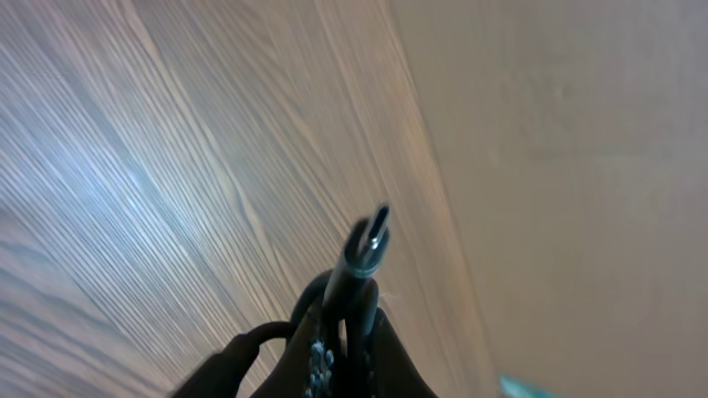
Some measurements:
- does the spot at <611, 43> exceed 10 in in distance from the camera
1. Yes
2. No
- 1. Yes
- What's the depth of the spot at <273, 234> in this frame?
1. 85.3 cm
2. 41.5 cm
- 2. 41.5 cm
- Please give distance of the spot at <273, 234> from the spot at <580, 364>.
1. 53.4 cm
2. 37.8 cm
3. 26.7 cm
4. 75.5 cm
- 4. 75.5 cm
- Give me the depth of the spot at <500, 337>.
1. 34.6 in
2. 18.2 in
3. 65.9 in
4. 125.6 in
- 1. 34.6 in
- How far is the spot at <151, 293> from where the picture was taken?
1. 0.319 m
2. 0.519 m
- 1. 0.319 m
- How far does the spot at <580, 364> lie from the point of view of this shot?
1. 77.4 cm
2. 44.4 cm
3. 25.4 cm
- 1. 77.4 cm
